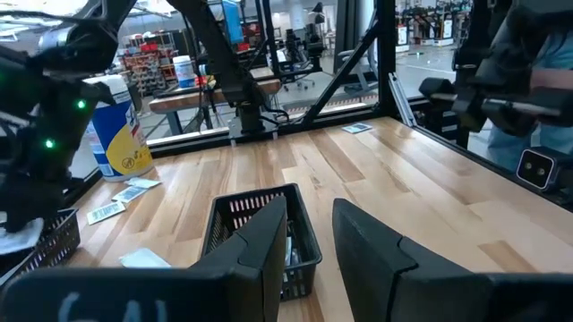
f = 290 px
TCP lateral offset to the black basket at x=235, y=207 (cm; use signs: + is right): -8.1
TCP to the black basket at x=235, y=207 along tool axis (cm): 24.6
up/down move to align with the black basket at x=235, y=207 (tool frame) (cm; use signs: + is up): -12.9
